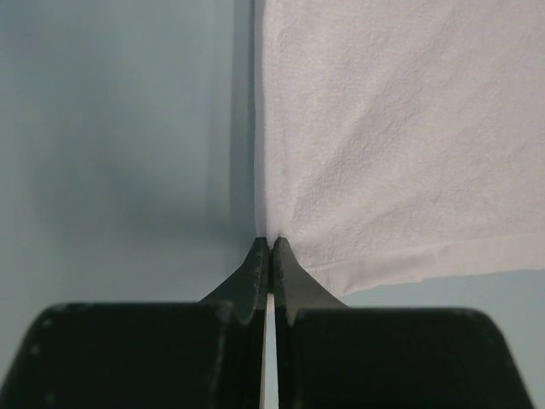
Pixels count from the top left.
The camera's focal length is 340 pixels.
Query: Tell me how much farther the gripper must advance to line up with the white towel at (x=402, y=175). Answer in meters. Digits only.
Result: 0.031
Query: Where does the white towel sit laterally compared with the fingertips in meters?
Result: right: 0.062
